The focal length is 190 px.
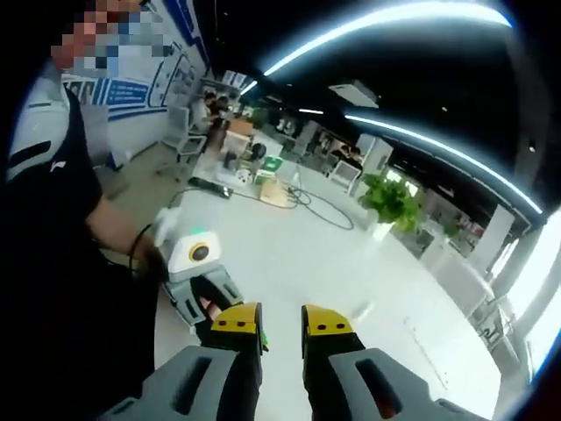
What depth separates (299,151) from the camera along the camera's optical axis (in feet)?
16.777

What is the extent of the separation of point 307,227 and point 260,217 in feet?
0.584

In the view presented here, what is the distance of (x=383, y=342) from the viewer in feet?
1.005

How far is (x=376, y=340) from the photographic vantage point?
30.7 cm

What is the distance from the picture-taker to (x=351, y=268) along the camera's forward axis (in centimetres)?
53.7

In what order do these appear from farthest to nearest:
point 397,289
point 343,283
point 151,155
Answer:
point 151,155
point 397,289
point 343,283

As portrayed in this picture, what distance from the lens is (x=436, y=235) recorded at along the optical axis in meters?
2.294

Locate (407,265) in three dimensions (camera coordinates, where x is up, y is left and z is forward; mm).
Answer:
(-241, -589, 772)

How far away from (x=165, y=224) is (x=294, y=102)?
5495 mm

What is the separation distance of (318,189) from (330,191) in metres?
0.159

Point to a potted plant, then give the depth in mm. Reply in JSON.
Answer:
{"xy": [390, 197], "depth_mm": 740}

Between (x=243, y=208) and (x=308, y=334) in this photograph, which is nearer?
(x=308, y=334)

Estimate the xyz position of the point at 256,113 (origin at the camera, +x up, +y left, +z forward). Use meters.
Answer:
(2.985, 0.937, 4.744)

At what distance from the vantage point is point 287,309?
1.030ft

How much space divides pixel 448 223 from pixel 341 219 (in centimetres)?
436.0

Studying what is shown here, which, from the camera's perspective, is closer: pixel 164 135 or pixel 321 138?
pixel 164 135

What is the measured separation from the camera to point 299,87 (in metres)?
4.038

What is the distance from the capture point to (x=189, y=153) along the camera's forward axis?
221.2 cm
